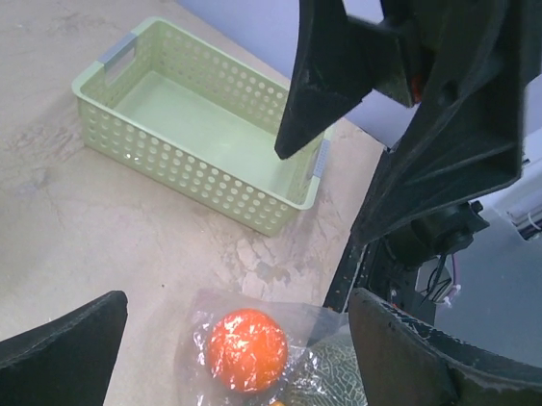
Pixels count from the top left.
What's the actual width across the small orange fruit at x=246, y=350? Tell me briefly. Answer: Approximately 76 mm.
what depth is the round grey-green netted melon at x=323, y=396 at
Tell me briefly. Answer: Close to 313 mm.
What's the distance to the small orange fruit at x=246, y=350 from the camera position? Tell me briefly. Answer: 327 mm, roughly.
